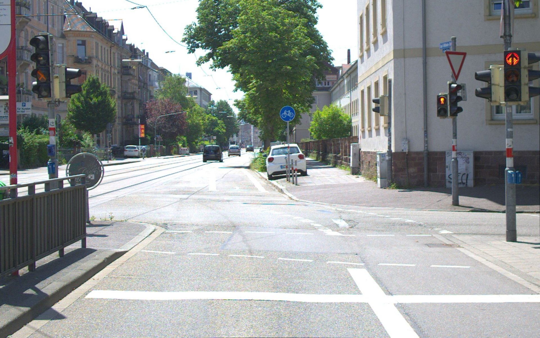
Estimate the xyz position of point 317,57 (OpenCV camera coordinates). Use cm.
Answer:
(332, -725, 6520)

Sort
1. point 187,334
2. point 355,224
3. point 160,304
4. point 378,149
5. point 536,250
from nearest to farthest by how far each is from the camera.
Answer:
point 187,334, point 160,304, point 536,250, point 355,224, point 378,149

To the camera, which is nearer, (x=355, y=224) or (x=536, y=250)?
(x=536, y=250)

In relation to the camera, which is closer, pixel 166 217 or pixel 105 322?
pixel 105 322

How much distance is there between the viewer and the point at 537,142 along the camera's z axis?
27398 mm

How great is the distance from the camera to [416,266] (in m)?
12.6

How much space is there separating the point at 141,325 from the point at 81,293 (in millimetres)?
1902

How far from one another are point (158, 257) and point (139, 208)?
961 centimetres

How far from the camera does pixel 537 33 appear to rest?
27.3 m

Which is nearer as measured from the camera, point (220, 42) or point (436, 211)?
point (436, 211)

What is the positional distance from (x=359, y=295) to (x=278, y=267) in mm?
2372

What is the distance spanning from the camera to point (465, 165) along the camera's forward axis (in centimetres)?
2781

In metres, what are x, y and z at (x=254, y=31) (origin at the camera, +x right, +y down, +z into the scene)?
(-0.91, -8.83, 63.82)

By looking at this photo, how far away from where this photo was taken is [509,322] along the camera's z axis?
8624mm

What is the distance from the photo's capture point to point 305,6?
2736 inches

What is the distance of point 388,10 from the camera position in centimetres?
3210

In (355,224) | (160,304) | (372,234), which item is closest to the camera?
(160,304)

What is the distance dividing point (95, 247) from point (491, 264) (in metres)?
5.55

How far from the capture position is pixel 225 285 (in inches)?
418

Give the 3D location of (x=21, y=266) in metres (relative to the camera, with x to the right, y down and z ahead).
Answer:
(-2.48, 1.01, 9.70)

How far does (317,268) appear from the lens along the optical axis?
41.2 feet

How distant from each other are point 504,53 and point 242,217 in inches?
446

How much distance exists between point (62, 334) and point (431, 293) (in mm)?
4171
